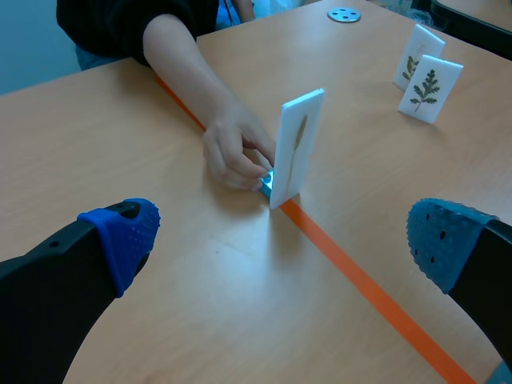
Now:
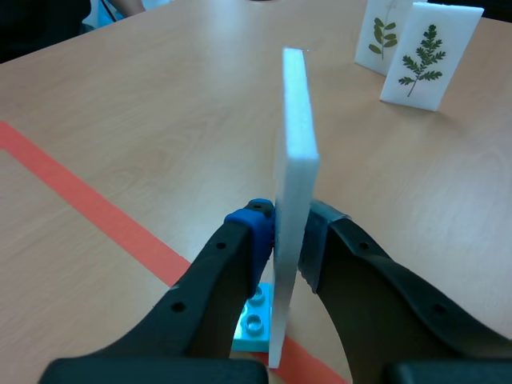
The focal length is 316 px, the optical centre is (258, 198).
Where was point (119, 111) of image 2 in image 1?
[235, 88]
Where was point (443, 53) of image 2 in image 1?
[438, 88]
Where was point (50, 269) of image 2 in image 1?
[197, 157]
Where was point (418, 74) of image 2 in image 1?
[422, 98]
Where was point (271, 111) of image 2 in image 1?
[323, 104]
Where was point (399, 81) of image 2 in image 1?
[410, 100]
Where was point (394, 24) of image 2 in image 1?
[418, 62]
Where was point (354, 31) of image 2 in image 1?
[400, 59]
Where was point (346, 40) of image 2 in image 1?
[391, 65]
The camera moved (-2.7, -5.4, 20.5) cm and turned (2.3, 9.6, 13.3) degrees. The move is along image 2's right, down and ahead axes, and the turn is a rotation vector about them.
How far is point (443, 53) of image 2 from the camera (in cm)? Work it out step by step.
Same point in image 1: (438, 88)
Lens distortion: small
With the camera's turn undone = (438, 88) rotated by (-2.3, -9.6, -13.3) degrees = (346, 80)
Shift in x = 346 - 443 = -97 px
Pixels from centre = 346 - 258 = 88 px
Depth = (focal length · move right - pixels from centre · move ahead) / shift = (316 · (-2.7) - 88 · 20.5) / (-97) = (-853.2 - 1804) / (-97) = -2657.2 / (-97) = 27.4 cm
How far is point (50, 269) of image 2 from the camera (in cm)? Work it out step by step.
Same point in image 1: (197, 157)
Lens distortion: small
With the camera's turn undone = (197, 157) rotated by (-2.3, -9.6, -13.3) degrees = (134, 190)
Shift in x = 134 - 50 = 84 px
Pixels from centre = 134 - 258 = -124 px
Depth = (focal length · move right - pixels from centre · move ahead) / shift = (316 · (-2.7) - (-124) · 20.5) / 84 = (-853.2 - (-2542)) / 84 = 1688.8 / 84 = 20.1 cm
